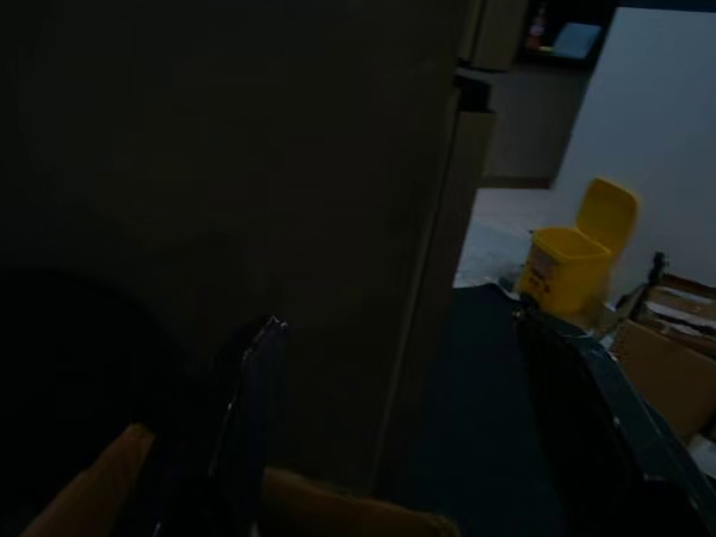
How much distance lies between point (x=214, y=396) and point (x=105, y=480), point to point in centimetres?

44.2 centimeters

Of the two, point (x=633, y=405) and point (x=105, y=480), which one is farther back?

point (x=105, y=480)

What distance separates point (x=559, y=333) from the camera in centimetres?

9.2 centimeters

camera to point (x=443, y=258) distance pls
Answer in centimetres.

64.7 centimeters

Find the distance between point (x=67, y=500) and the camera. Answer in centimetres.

39.4 centimeters

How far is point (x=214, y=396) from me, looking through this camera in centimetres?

7.8 centimeters

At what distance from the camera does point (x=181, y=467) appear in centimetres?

6.8 centimeters

